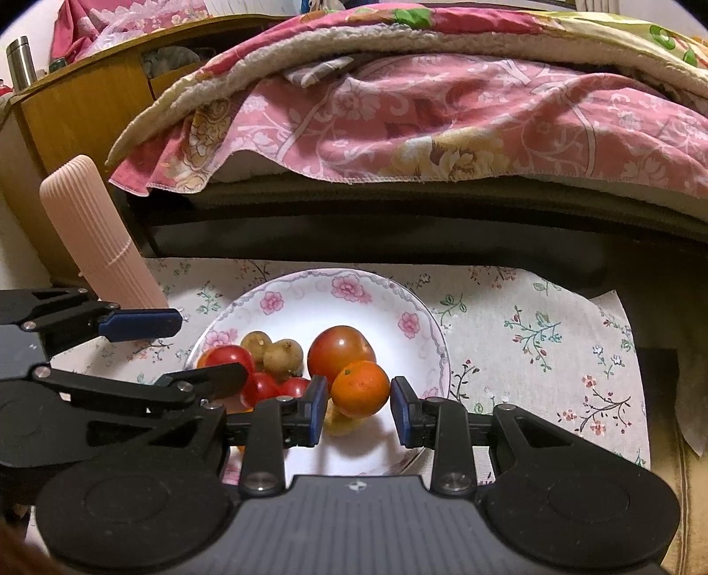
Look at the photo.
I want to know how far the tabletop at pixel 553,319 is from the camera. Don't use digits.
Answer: twenty-two centimetres
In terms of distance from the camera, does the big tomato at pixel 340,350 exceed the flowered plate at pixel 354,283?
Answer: no
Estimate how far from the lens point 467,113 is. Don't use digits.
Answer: twenty centimetres
